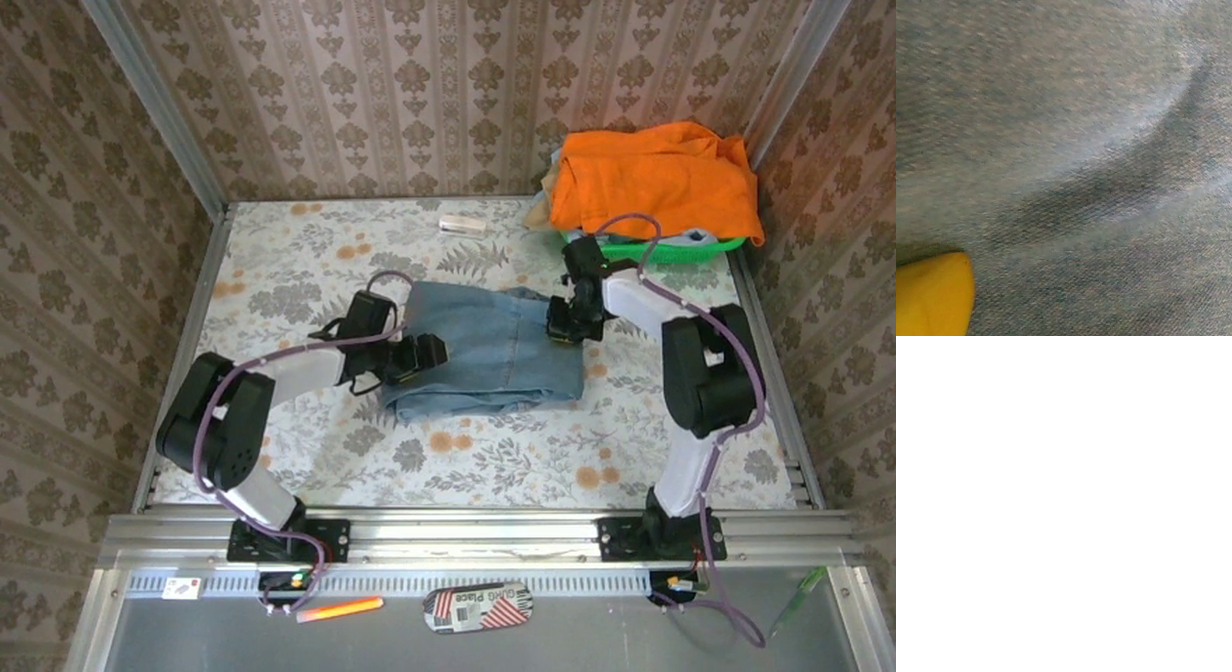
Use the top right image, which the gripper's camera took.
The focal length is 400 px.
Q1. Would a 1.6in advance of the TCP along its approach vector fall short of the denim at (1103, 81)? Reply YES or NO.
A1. NO

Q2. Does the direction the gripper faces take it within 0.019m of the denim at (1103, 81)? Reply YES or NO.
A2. NO

